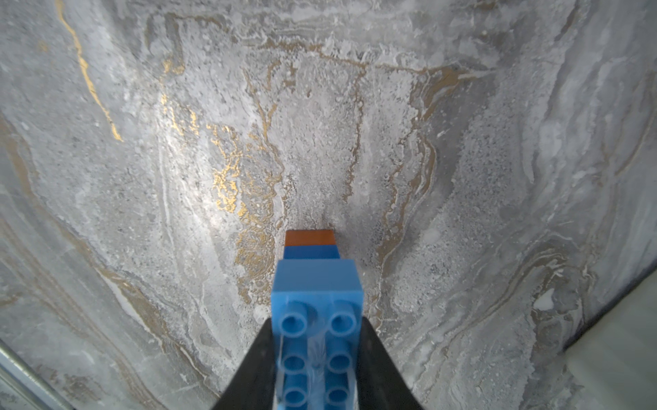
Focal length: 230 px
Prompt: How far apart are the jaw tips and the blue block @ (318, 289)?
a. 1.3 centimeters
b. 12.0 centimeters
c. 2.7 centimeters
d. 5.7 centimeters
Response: c

